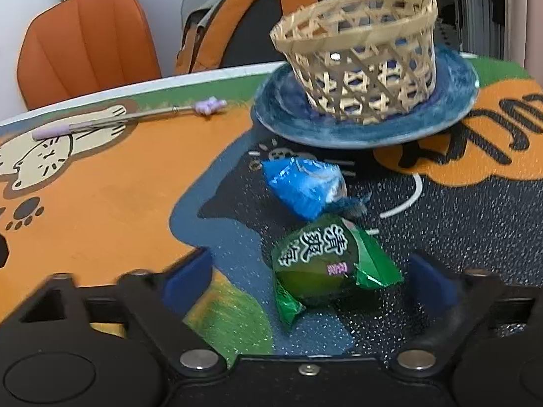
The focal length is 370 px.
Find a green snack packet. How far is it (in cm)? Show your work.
Position in the image: (327, 258)
Edge pixels: (274, 283), (377, 242)
Size in the image = √((377 − 274)² + (283 − 242)²) = 111 px
Actual size ≈ 4.6 cm
Distance = focal length × actual size / size in the image = 370 × 4.6 / 111 = 15.3 cm
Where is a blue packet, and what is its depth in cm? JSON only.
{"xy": [308, 186], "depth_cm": 18.4}
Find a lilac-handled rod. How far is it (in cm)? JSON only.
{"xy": [209, 106], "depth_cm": 32.3}
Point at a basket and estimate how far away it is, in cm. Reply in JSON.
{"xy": [360, 50], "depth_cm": 19.9}
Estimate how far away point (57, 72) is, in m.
0.916
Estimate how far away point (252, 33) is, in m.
0.619
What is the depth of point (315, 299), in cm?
14.6
